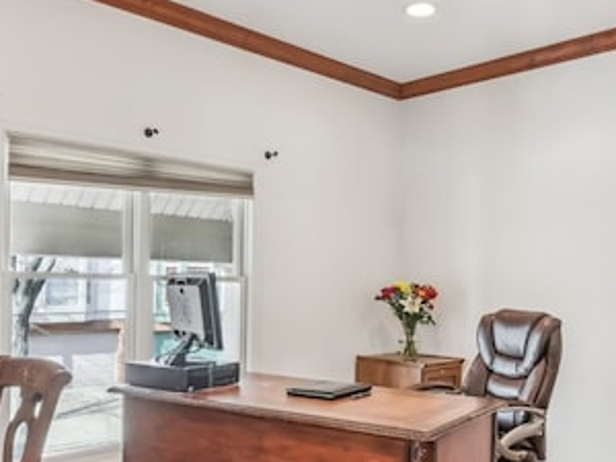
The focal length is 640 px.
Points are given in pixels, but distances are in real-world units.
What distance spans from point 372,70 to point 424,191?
0.93m

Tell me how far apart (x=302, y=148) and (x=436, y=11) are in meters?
1.21

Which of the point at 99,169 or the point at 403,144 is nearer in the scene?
the point at 99,169

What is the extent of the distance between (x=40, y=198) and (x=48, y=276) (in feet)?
1.23

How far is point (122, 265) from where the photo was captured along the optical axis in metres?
3.45

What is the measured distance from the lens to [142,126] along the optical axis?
3.47 m

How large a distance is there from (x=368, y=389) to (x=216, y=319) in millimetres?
690

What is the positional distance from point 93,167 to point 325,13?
1.49m

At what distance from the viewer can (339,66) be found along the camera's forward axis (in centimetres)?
442

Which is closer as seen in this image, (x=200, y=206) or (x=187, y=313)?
(x=187, y=313)

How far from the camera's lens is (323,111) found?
4.40 meters

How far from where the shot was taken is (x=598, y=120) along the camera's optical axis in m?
3.78

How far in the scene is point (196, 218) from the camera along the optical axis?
3767 mm

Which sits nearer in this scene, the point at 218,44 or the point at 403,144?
the point at 218,44

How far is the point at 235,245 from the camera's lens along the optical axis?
3963 mm

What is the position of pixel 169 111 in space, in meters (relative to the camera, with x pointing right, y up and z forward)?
(-0.74, 0.63, 3.58)

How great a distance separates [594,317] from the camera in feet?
12.2

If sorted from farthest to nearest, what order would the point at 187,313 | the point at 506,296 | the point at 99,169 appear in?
1. the point at 506,296
2. the point at 99,169
3. the point at 187,313

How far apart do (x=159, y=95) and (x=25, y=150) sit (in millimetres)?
773

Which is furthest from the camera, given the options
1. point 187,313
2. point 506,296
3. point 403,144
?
point 403,144

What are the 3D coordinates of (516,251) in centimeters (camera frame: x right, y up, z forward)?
(136, -14, 412)

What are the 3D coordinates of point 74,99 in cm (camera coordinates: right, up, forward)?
(-111, 62, 323)

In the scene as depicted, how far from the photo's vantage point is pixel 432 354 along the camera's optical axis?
454 cm
